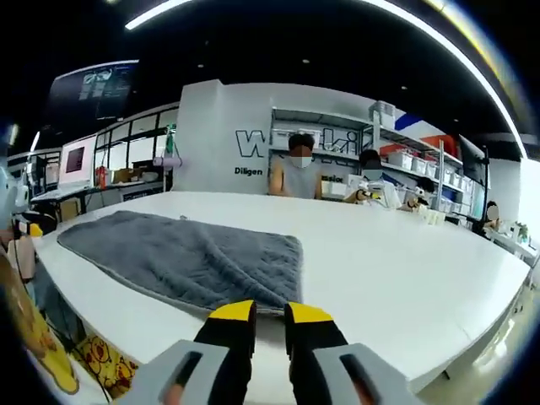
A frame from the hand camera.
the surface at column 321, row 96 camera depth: 96 in
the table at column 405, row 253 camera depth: 14 in
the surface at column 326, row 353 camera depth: 2 in
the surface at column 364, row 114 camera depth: 96 in
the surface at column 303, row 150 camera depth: 63 in
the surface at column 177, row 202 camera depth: 31 in
